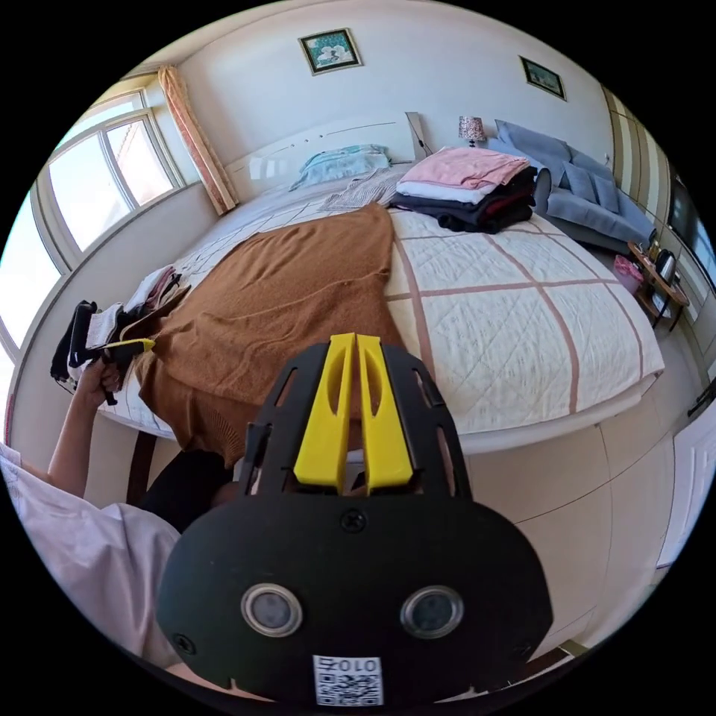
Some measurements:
the surface at (318, 201) z-depth:
808 millimetres
farther of the surface at (249, 194) and the surface at (238, 320):
The surface at (249, 194)
the surface at (200, 395) to the surface at (396, 327) straight line:
316 millimetres
